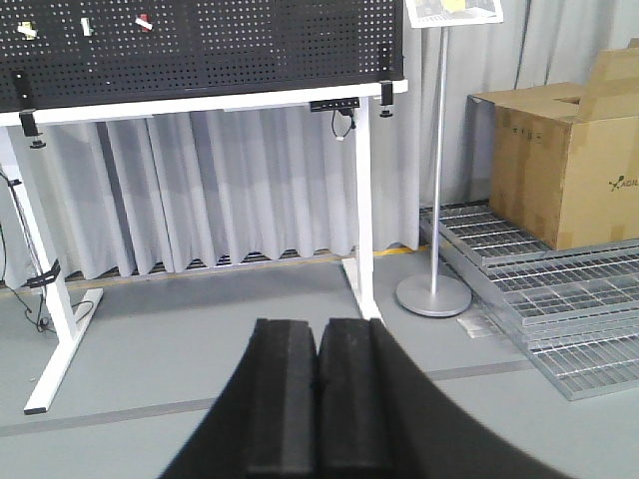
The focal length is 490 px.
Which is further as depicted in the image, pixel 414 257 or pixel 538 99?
pixel 414 257

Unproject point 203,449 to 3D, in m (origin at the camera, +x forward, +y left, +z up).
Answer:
(0.075, 0.017, -0.034)

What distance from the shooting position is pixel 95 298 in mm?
2004

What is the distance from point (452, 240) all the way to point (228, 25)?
122.3cm

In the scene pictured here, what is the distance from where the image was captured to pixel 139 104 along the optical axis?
1.208 metres

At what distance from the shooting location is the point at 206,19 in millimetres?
1172

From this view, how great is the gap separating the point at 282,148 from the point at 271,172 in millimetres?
109

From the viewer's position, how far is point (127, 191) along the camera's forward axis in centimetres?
197.9

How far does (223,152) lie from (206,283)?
560mm

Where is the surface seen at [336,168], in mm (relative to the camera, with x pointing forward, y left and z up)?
(2074, -73, 238)

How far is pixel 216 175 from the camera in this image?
2.014m

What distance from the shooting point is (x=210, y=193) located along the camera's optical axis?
207.7 centimetres

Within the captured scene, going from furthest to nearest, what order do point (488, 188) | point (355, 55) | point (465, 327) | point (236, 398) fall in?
point (488, 188), point (465, 327), point (355, 55), point (236, 398)

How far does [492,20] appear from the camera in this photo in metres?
1.482

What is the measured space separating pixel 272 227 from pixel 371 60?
1.024 metres

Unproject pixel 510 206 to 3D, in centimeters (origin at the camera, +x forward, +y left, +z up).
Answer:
(199.3, -76.3, 7.5)

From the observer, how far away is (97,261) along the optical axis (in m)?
2.117

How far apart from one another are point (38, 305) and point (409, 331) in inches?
57.57

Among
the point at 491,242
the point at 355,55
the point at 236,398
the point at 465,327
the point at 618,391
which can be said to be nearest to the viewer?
the point at 236,398

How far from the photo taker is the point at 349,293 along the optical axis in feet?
6.475

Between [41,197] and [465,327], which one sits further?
[41,197]

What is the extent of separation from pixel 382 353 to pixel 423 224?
2198mm

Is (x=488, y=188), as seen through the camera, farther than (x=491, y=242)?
Yes
